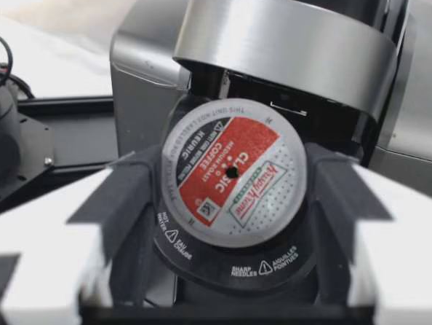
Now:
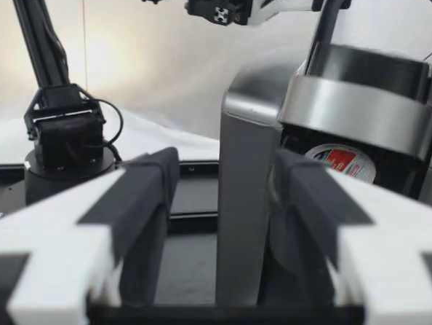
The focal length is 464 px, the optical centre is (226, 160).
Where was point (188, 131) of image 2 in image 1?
hidden
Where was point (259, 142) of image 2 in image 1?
[161, 106]
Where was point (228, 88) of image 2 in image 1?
[117, 29]
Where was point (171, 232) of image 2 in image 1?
hidden
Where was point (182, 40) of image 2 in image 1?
out of view
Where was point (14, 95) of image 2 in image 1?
out of view
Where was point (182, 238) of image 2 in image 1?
hidden
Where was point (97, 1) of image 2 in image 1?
out of view
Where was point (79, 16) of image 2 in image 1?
out of view
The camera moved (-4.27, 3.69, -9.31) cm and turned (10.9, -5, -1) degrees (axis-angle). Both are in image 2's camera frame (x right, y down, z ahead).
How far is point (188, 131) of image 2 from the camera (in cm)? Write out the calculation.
Match in image 1: hidden, so can't triangulate
Depth by eye ≈ 102.5 cm
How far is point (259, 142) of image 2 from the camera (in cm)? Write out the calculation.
Match in image 1: (161, 106)
Lens distortion: small
With the camera's turn undone = (161, 106) rotated by (-10.9, 5, 1) degrees = (202, 194)
Shift in x = 202 − 259 = -57 px
Pixels from centre = 202 − 226 = -24 px
Depth = (focal length × move right − pixels from centre × move ahead) / shift = (464 × (-4.27) − (-24) × (-9.31)) / (-57) = (-1981.28 − 223.44) / (-57) = -2204.72 / (-57) = 38.7 cm
